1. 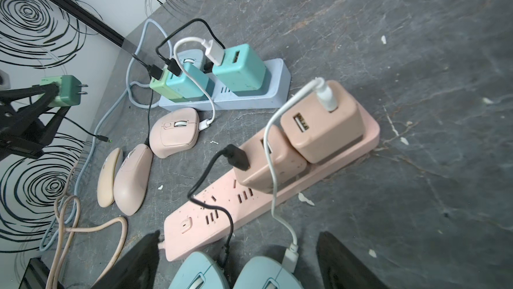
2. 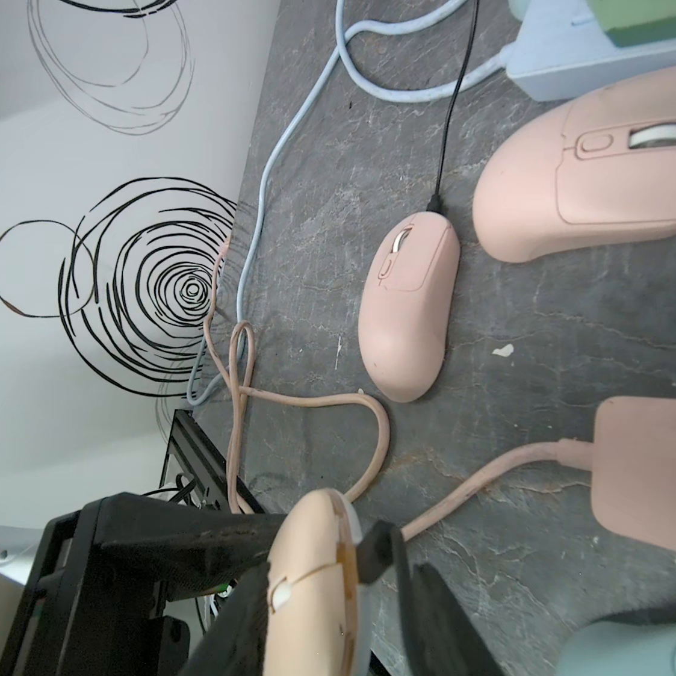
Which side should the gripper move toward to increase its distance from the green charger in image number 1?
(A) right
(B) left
(A) right
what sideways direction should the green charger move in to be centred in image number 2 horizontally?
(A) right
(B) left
(B) left
